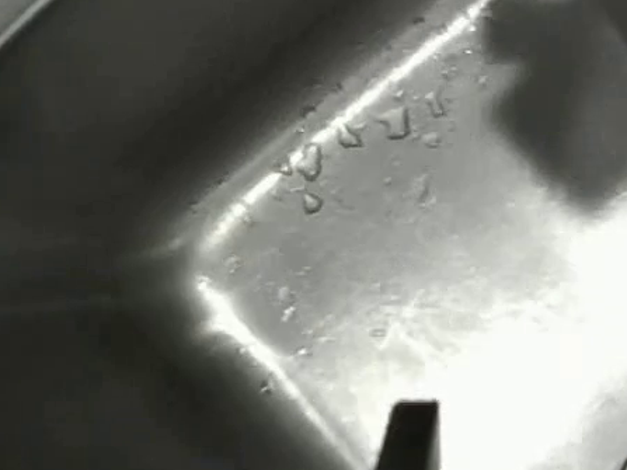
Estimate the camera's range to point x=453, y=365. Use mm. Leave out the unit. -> 614
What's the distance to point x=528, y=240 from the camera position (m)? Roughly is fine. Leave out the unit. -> 0.60
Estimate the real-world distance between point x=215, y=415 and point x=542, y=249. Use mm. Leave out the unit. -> 212
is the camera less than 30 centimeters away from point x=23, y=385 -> no
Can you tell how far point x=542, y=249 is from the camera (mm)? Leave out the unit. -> 597
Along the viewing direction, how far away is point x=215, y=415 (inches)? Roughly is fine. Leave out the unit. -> 24
